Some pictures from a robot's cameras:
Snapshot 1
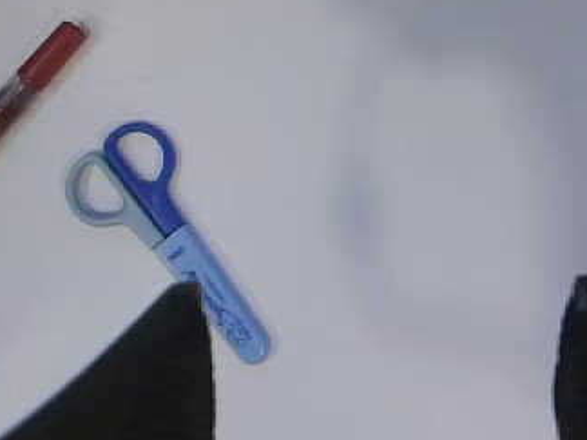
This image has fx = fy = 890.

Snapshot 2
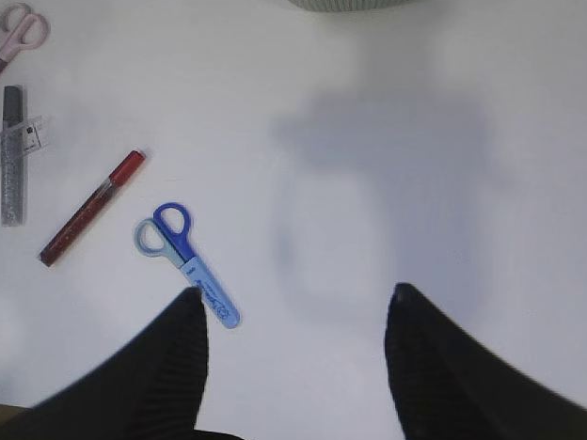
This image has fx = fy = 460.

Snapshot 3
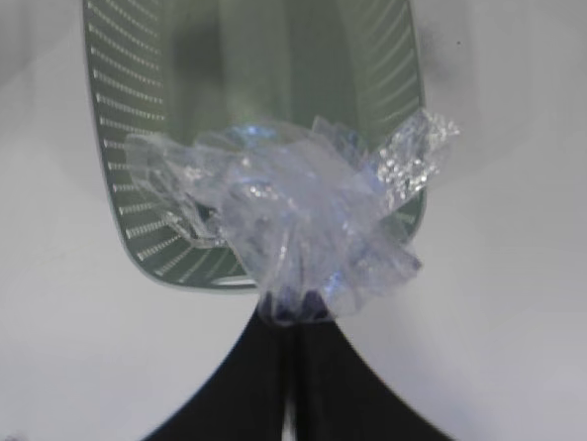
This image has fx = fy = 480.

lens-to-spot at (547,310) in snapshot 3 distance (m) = 0.32
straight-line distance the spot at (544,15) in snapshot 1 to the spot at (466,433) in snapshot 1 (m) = 0.18
